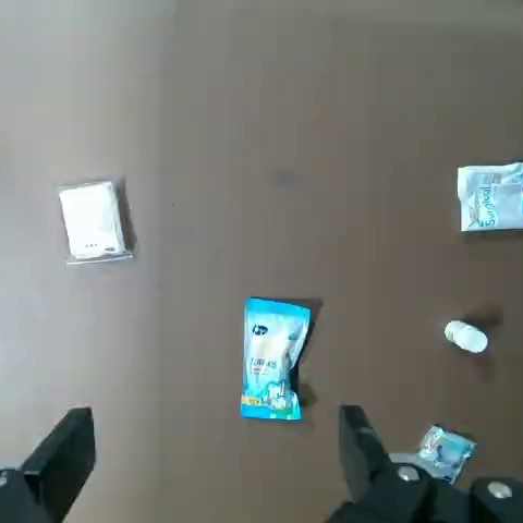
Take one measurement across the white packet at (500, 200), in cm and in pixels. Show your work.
True size: about 8.7 cm
Edges: (499, 165), (502, 229)
Apparent size = sqrt((502 - 499)^2 + (229 - 165)^2) = 64 px
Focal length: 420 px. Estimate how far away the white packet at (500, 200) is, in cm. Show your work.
Distance = focal length * true size / apparent size = 420 * 8.7 / 64 = 57.1 cm
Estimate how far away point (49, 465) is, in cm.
10.7
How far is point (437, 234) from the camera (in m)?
0.598
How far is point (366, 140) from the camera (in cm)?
58.5
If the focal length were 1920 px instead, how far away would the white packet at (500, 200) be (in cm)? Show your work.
Distance = focal length * true size / apparent size = 1920 * 8.7 / 64 = 261.0 cm
